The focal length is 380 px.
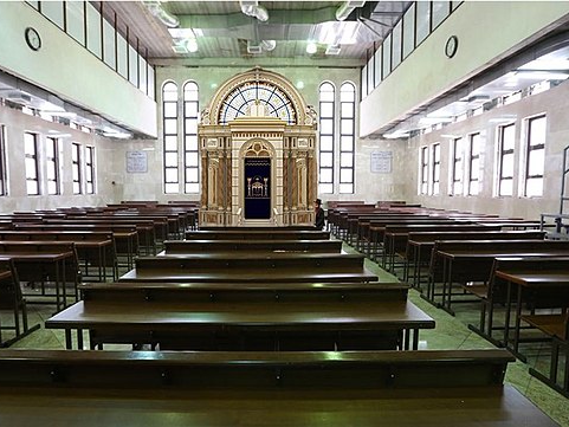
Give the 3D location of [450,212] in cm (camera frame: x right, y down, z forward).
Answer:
(437, -3, 1012)

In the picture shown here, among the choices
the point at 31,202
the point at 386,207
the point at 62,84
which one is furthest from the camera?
the point at 386,207

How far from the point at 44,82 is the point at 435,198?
11.1 m

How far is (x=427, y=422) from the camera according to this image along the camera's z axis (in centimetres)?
109

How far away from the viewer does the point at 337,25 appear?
34.9 feet

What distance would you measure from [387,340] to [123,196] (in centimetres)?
1474

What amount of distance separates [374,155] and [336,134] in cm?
173

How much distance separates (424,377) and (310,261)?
2.09m

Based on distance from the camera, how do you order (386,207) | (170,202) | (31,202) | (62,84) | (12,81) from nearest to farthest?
1. (12,81)
2. (62,84)
3. (31,202)
4. (386,207)
5. (170,202)

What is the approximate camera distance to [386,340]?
2.20 metres

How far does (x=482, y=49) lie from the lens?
21.3 ft

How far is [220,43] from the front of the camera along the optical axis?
42.5 feet

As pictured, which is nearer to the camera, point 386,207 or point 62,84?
point 62,84

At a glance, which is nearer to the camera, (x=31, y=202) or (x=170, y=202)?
(x=31, y=202)

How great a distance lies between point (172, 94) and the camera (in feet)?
49.3

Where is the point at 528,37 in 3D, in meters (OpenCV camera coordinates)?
(3.36, -2.43, 5.30)

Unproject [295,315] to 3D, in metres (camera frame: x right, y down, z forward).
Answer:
(0.06, 0.56, 2.10)

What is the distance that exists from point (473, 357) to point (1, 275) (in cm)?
339

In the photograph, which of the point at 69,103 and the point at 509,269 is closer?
the point at 509,269

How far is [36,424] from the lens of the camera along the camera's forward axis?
1.07 m

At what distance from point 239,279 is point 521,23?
556 cm

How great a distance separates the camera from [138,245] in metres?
6.58

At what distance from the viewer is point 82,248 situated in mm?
4859
